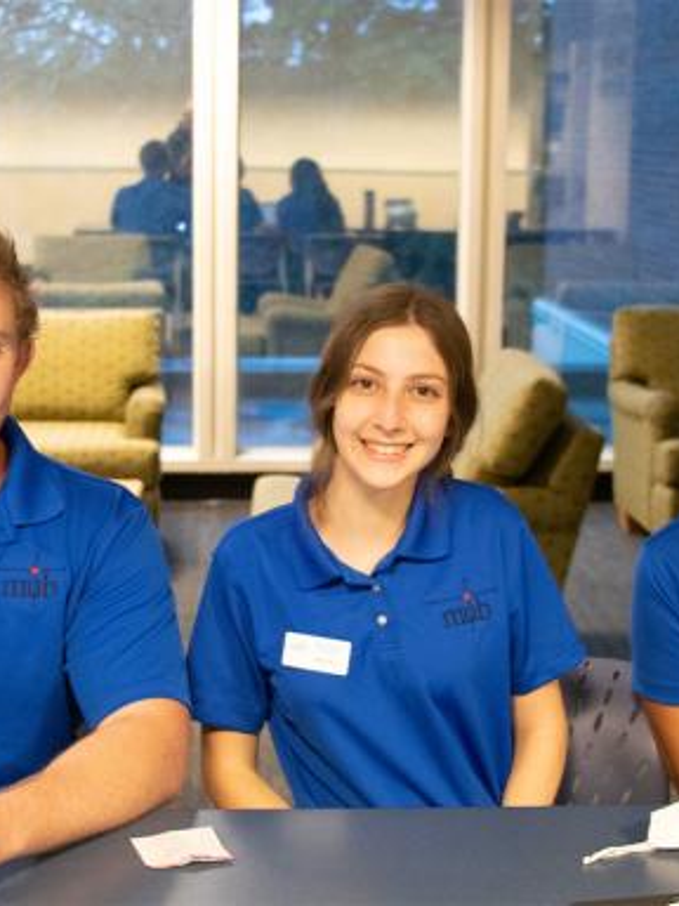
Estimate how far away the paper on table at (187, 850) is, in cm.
193.2
